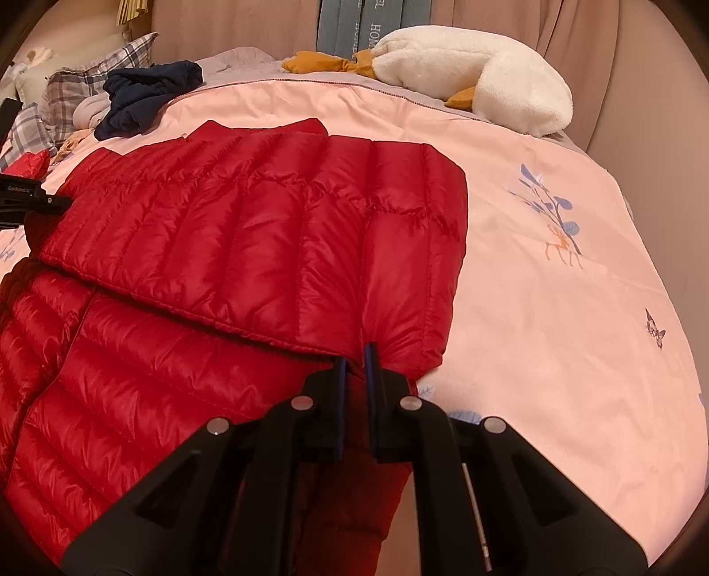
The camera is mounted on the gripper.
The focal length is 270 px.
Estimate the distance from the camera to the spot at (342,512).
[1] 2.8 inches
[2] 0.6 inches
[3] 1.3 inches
[1]
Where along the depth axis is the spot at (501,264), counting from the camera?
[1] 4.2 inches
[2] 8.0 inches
[2]
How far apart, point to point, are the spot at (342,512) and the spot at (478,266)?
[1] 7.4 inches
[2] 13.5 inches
[1]
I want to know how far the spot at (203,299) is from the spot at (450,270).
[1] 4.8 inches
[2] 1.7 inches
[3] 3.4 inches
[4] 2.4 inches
[1]
